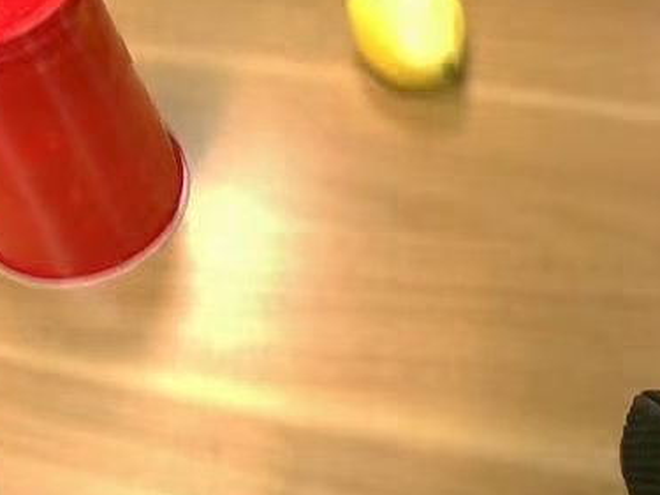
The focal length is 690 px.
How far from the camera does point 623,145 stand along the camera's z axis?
1.027 feet

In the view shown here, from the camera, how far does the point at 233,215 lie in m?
0.290

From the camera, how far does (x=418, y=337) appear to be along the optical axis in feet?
0.870

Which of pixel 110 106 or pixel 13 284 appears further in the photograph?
pixel 13 284

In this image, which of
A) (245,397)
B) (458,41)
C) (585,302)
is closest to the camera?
(245,397)

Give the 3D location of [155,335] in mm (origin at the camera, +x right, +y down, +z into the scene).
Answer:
(-67, 33, 262)

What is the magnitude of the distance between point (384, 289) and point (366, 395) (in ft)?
0.141

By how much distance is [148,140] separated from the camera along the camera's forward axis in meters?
0.258

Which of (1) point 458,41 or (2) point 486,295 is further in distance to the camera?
(1) point 458,41

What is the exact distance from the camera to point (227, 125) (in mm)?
313

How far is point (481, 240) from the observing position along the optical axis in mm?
287

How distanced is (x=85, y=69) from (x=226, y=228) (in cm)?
9.5

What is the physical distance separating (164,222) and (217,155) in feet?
0.137

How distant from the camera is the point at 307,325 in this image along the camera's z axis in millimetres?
266

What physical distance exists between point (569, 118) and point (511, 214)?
0.205 feet

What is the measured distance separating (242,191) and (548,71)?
6.33 inches

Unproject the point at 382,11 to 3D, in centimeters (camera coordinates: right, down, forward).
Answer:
(2.3, -10.3, 29.7)

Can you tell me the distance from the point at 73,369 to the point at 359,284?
11.4 cm

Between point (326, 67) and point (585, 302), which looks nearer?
point (585, 302)

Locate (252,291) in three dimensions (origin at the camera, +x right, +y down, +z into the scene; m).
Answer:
(-0.031, 0.017, 0.273)

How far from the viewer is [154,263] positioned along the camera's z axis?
277 millimetres

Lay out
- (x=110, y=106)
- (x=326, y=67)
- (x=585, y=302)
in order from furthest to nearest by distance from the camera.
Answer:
(x=326, y=67)
(x=585, y=302)
(x=110, y=106)

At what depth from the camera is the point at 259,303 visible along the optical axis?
0.270 metres
